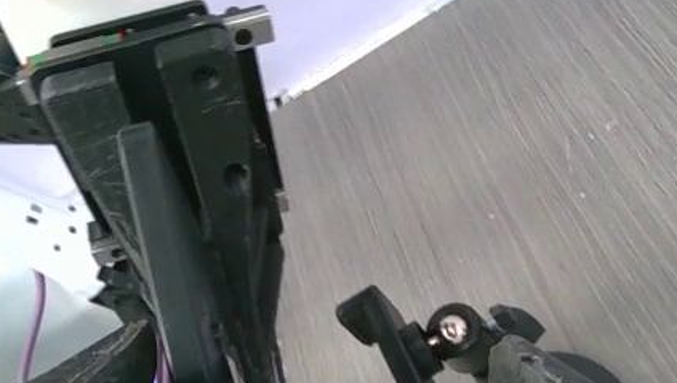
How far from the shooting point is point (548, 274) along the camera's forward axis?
52.3 centimetres

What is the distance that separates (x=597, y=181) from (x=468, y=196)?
0.350ft

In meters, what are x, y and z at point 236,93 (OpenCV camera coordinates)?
(-0.031, -0.029, 0.212)

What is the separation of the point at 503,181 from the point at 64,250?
0.36m

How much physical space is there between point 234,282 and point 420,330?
12.4 centimetres

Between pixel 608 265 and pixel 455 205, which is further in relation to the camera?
pixel 455 205

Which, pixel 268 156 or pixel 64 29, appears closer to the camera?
pixel 64 29

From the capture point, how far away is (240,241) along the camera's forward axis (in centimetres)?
22.2

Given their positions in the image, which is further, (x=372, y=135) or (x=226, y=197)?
(x=372, y=135)

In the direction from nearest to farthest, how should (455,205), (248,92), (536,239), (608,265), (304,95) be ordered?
(248,92) → (608,265) → (536,239) → (455,205) → (304,95)

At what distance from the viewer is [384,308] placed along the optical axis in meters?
0.32

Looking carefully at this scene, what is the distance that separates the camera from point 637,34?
0.60 m

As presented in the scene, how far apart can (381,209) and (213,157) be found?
0.43 meters

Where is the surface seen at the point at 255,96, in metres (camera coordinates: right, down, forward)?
(-0.029, -0.032, 0.247)

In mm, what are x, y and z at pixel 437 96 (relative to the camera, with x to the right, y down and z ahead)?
(95, -89, 681)

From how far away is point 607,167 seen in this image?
0.55 meters

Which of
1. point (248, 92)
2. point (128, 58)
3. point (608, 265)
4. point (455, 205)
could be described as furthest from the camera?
point (455, 205)

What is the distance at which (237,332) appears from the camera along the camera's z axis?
8.44 inches

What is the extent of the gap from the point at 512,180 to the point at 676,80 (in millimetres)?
147

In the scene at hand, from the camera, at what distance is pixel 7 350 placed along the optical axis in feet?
2.63

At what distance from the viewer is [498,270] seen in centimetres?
54.5

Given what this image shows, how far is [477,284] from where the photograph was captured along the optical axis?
1.797 feet

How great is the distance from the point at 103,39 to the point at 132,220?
55 millimetres
